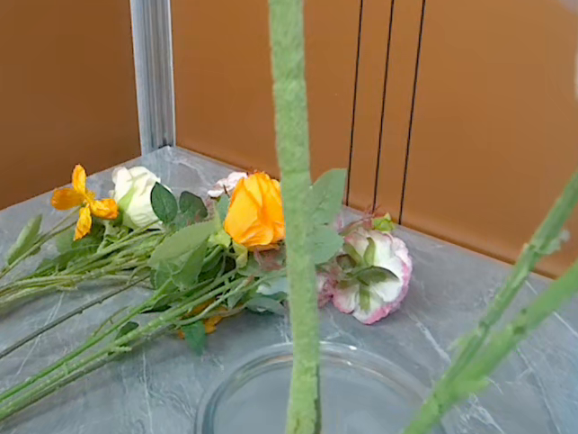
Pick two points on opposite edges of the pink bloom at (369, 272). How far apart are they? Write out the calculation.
Actual size ≈ 7.4 cm
Edge pixels: (348, 312), (390, 233)
Size in pixels = √((390 - 348)² + (312 - 233)²) = 89 px
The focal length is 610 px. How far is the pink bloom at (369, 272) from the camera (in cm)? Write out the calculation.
Depth = focal length · actual size / size in pixels = 610 · 7.4 / 89 = 50.7 cm
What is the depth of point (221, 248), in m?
0.51
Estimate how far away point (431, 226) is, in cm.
69.6
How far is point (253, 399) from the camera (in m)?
0.17
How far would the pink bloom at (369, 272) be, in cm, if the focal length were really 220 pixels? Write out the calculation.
Depth = focal length · actual size / size in pixels = 220 · 7.4 / 89 = 18.3 cm
